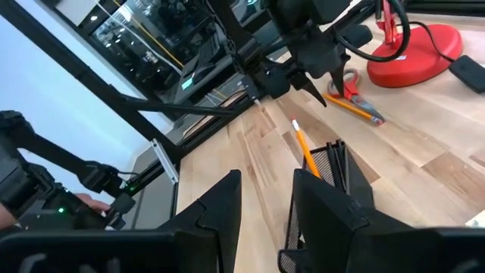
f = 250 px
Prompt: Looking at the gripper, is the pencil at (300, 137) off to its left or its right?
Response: Going by the photo, right.

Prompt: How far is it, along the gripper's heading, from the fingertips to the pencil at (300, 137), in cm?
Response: 20.1 centimeters ahead.

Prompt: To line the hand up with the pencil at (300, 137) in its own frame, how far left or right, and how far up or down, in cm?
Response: The gripper should go 5.7 centimeters right and 5.6 centimeters down.

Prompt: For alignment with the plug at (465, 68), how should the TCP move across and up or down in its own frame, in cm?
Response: The in-plane displacement from the gripper axis to the plug at (465, 68) amounts to 30.4 centimeters right and 2.4 centimeters up.

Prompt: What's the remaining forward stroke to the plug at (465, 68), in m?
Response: Close to 0.270 meters.

